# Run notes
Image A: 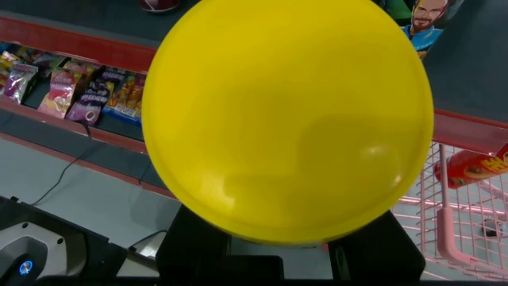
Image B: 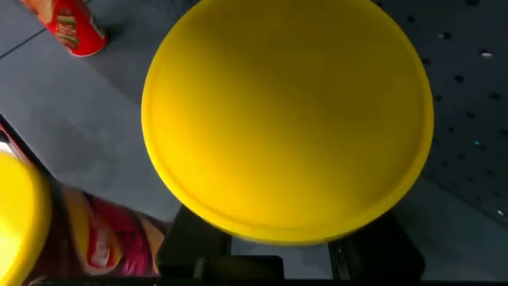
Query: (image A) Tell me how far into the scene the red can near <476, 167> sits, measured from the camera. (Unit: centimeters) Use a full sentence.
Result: Seen from the camera, the red can near <476, 167> lies at a depth of 47.6 centimetres.
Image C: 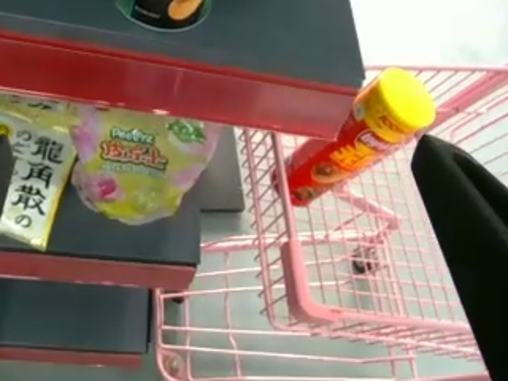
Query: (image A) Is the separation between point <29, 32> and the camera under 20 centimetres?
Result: no
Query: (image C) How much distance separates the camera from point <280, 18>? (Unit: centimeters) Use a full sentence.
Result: Point <280, 18> lies at roughly 35.3 centimetres from the camera.
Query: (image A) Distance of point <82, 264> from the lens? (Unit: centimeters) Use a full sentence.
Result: Point <82, 264> sits 35.0 centimetres from the camera.
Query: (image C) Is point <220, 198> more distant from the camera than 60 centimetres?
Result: yes
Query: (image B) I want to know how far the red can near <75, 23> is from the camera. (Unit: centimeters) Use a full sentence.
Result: Relative to the camera, the red can near <75, 23> sits at a depth of 36.7 centimetres.
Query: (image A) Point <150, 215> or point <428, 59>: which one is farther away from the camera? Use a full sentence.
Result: Seen from the camera, of point <150, 215> and point <428, 59> the further one is point <150, 215>.
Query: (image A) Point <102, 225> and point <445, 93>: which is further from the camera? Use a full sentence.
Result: Between point <102, 225> and point <445, 93>, the object deeper in the scene is point <102, 225>.
